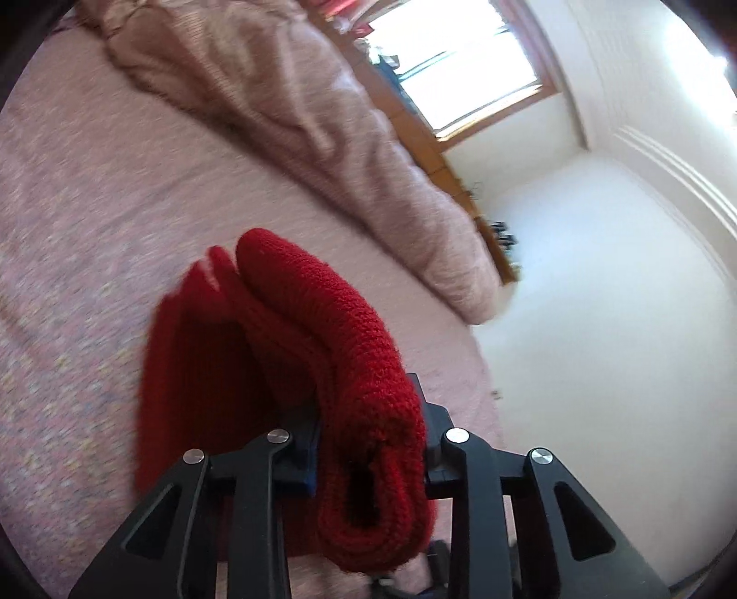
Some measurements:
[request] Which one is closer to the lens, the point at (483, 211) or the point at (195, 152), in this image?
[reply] the point at (195, 152)
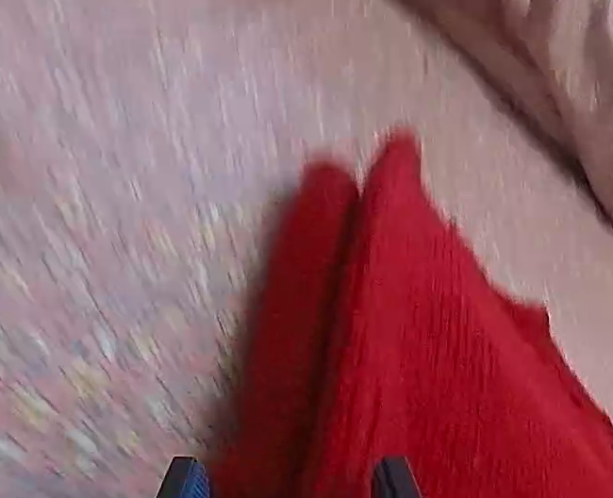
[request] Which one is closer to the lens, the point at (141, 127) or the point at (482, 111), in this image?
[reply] the point at (141, 127)
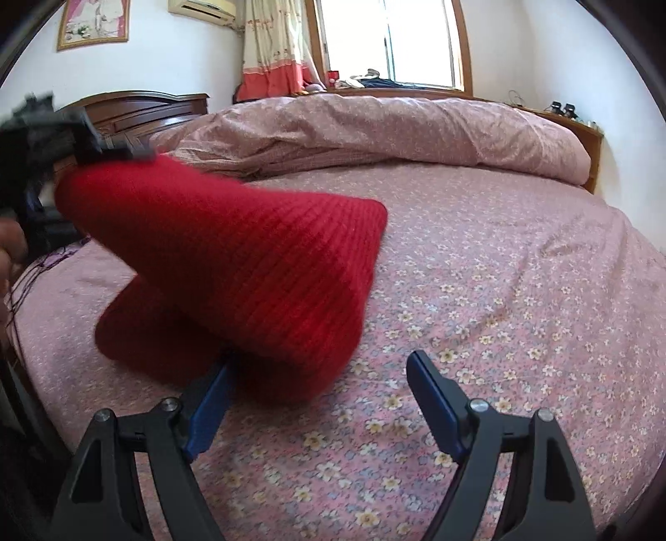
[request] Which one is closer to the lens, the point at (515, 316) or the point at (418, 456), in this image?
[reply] the point at (418, 456)
